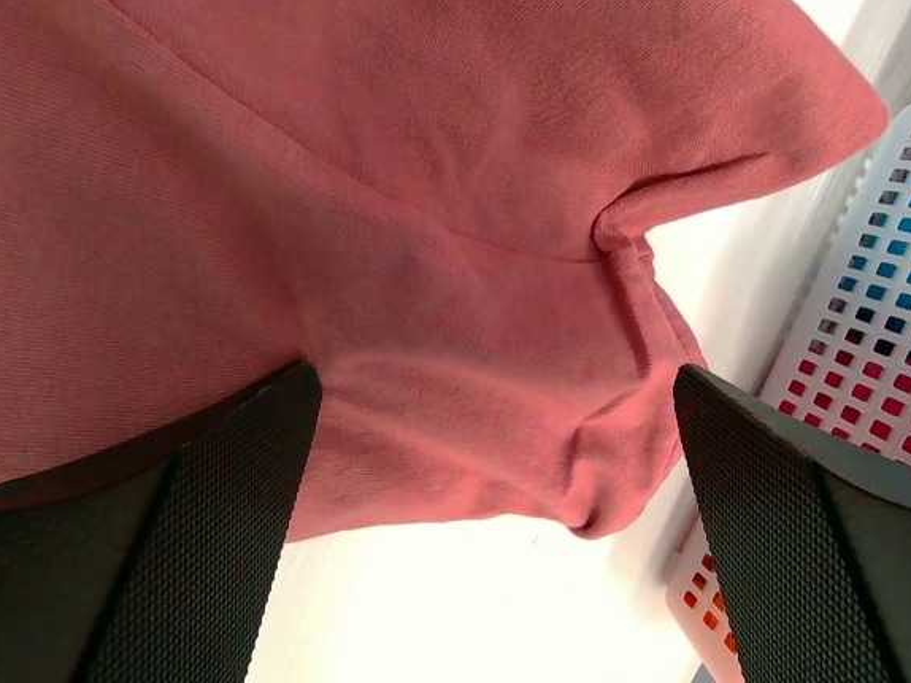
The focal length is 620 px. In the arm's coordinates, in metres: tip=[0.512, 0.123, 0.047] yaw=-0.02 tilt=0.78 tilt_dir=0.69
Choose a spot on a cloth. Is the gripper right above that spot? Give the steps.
Cloth: pixel (381, 151)
Spot straight below the gripper: (487, 373)
Gap right in the image ~ -0.017 m
Gap up in the image ~ 0.052 m
Image right, in the arm's axes = (cos(yaw), sin(yaw)) = (cos(-0.02), sin(-0.02)) = (1.000, -0.020)
Image up, in the arm's axes = (-sin(yaw), cos(yaw)) = (0.020, 1.000)
Move = gap right * image right + gap up * image up = -0.017 * (1.000, -0.020) + 0.052 * (0.020, 1.000) = (-0.016, 0.052) m
New position = tip + move = (0.512, 0.123) + (-0.016, 0.052) = (0.496, 0.175) m
Distance to move = sqrt((-0.016)**2 + 0.052**2) = 0.054 m
Lined up (within 0.02 m)? 0.054 >= 0.02, so no
